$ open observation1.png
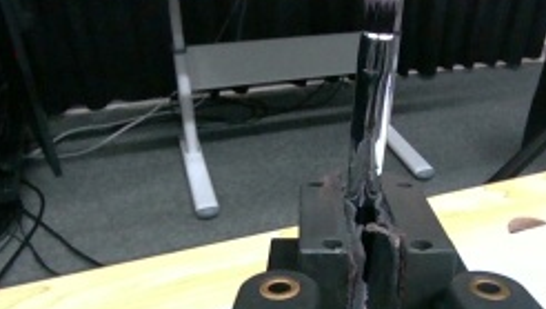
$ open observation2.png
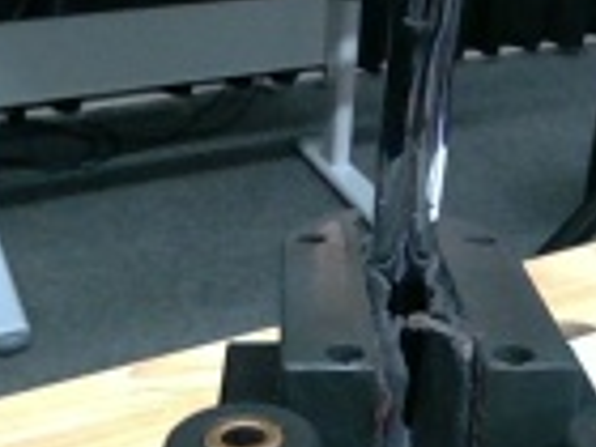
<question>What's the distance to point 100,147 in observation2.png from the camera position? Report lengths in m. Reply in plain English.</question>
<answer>Roughly 2.05 m.</answer>
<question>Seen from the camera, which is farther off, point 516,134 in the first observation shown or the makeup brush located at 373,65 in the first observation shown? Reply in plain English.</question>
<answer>The more distant is point 516,134 in the first observation shown.</answer>
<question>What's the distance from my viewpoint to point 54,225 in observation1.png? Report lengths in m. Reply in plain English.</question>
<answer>Depth: 1.45 m.</answer>
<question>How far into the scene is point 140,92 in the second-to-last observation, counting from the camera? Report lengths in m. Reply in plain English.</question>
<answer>I'd estimate 2.13 m.</answer>
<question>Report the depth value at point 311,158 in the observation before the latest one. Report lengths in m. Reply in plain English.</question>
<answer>Looks like 1.73 m.</answer>
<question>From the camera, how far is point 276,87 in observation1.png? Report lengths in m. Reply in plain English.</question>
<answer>Its depth is about 2.27 m.</answer>
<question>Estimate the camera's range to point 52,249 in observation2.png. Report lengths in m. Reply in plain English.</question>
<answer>I'd estimate 1.70 m.</answer>
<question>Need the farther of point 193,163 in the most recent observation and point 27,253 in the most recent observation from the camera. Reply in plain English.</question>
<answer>Point 193,163 in the most recent observation is more distant.</answer>
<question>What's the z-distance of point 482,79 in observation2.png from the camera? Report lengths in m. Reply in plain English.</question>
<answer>Roughly 2.49 m.</answer>
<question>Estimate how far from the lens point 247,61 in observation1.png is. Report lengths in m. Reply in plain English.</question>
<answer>About 1.66 m from the camera.</answer>
